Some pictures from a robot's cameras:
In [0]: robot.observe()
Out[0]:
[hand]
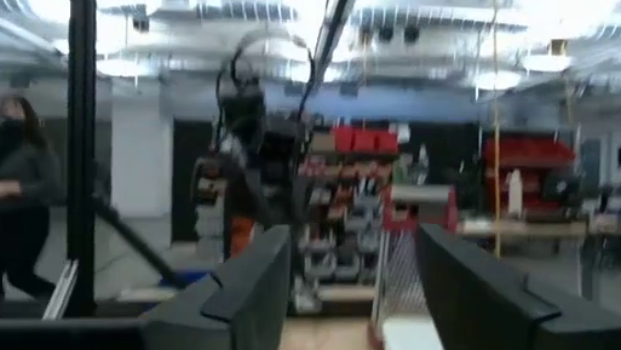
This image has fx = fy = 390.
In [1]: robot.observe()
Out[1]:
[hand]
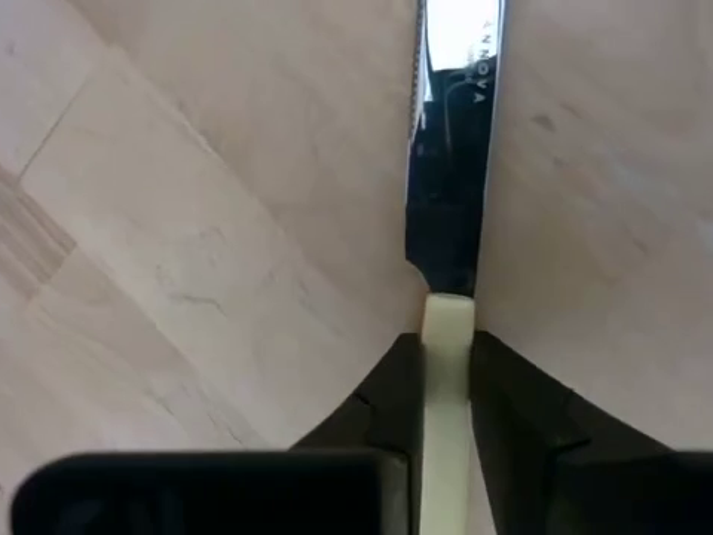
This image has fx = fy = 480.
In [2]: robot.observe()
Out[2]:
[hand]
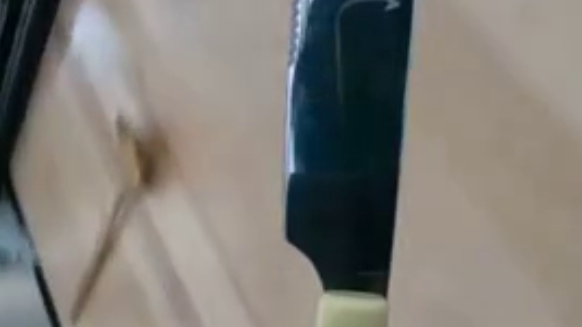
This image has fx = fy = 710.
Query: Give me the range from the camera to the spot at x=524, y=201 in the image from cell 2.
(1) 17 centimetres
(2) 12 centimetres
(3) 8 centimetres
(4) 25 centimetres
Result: 4
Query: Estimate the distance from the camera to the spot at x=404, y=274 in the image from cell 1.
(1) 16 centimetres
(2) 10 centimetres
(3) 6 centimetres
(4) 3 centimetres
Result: 2
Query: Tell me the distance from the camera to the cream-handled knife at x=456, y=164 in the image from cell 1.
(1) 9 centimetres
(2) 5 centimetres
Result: 1
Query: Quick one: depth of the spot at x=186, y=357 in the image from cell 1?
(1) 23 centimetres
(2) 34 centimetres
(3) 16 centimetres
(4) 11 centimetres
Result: 4
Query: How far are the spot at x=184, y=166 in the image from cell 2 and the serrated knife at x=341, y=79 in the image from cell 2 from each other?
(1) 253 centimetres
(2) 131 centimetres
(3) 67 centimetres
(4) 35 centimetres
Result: 4
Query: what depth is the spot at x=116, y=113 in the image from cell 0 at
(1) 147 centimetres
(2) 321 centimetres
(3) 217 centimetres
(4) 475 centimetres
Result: 4
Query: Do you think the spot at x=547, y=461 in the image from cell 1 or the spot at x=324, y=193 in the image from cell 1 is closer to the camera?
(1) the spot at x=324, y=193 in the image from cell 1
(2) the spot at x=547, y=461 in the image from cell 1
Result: 2
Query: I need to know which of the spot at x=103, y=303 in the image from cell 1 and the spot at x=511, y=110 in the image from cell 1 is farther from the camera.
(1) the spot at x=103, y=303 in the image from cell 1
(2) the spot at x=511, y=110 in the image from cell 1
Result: 1
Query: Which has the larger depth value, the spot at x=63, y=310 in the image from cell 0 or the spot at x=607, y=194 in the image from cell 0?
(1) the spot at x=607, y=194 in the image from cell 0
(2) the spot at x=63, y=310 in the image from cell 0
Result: 1
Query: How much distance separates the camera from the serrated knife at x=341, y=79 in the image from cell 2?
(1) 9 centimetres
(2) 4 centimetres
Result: 1
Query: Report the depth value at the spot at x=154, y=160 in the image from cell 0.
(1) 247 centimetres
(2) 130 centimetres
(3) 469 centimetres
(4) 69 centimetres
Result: 3
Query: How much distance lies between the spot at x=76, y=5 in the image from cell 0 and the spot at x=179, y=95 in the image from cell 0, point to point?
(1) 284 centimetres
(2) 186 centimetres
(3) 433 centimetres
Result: 3
